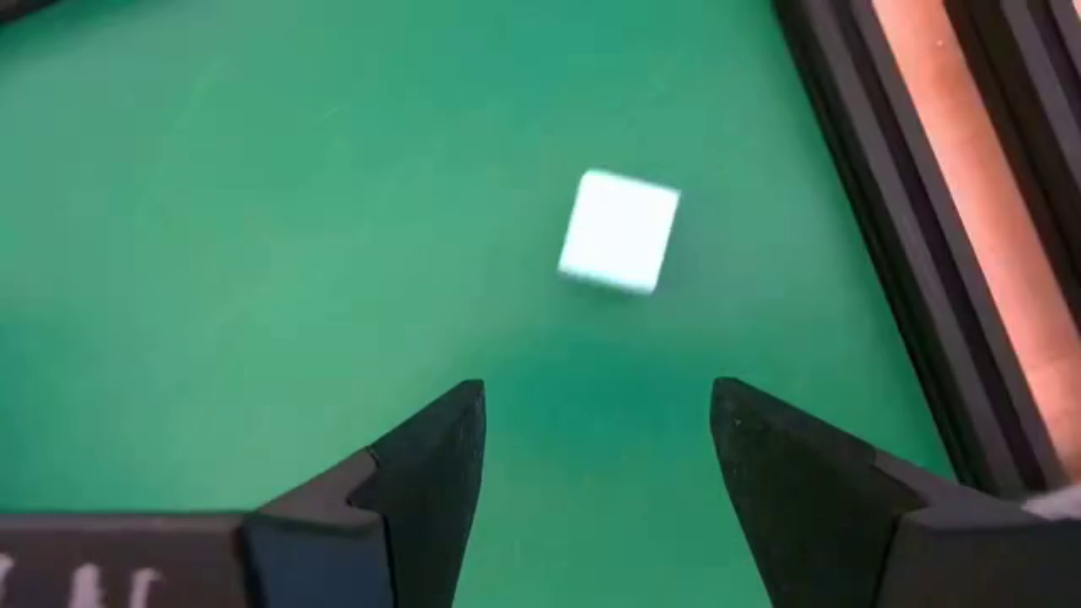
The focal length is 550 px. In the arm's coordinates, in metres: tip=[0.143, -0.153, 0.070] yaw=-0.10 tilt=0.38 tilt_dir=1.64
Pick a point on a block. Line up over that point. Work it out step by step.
Block: at (625, 208)
Going straight down, the gripper lands at: (589, 364)
Offset right in the picture ≈ 0.012 m
Offset up in the picture ≈ 0.050 m
Picture right, in the arm's axes = (cos(yaw), sin(yaw)) = (cos(-0.10), sin(-0.10)) = (0.995, -0.100)
Picture up, in the arm's axes = (-sin(yaw), cos(yaw)) = (0.100, 0.995)
Move = offset right × picture right + offset up × picture up = 0.012 × (0.995, -0.100) + 0.050 × (0.100, 0.995) = (0.017, 0.049) m
New position = tip + move = (0.143, -0.153) + (0.017, 0.049) = (0.160, -0.104) m
Distance to move = √(0.017² + 0.049²) = 0.052 m
Lined up before the move (within 0.02 m)? 0.052 ≥ 0.02, so no
